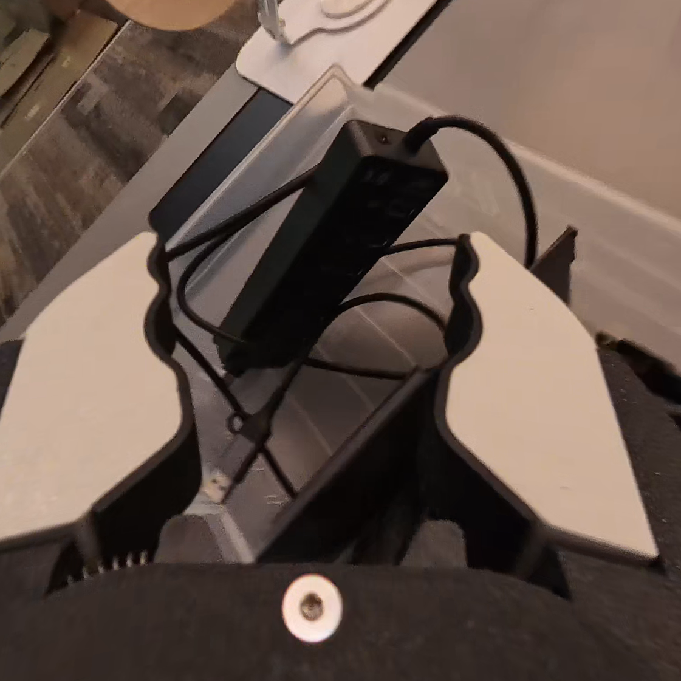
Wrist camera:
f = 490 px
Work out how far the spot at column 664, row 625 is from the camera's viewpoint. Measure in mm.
59
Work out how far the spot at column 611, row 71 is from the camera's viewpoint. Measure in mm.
277
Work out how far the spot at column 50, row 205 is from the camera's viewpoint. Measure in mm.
1951
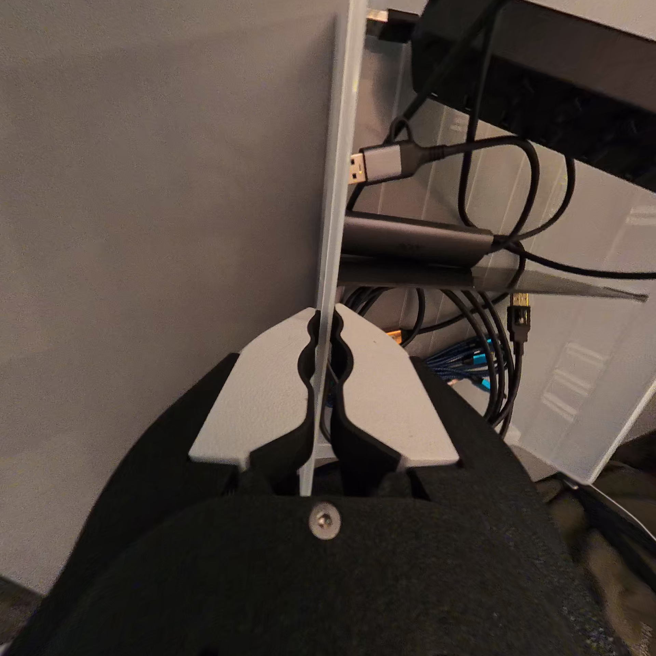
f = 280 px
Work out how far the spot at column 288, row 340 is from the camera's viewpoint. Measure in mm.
102
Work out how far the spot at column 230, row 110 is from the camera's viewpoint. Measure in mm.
160
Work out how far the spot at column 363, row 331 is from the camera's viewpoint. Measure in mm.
108
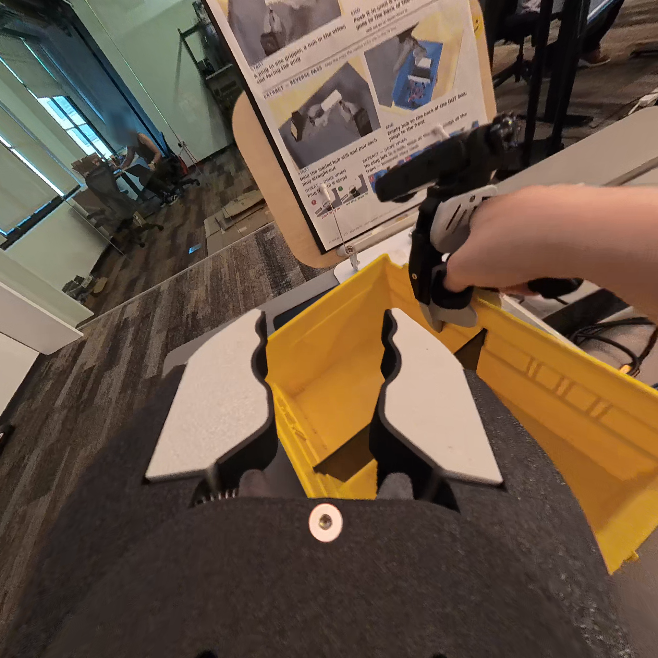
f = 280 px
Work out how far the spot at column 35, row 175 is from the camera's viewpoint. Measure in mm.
3758
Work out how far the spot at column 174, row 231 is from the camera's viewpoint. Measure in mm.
3753
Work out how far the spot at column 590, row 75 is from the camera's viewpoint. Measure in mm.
2290
